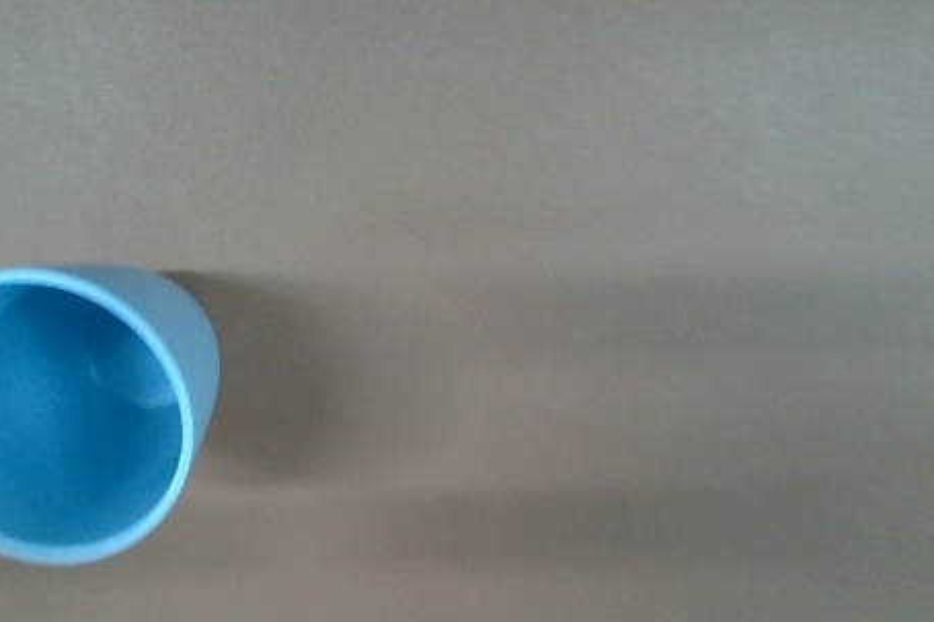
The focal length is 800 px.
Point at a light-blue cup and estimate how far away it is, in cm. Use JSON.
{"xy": [52, 393], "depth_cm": 27.5}
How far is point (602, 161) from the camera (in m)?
0.292
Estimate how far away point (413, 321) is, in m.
0.307
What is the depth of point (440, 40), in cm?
27.8
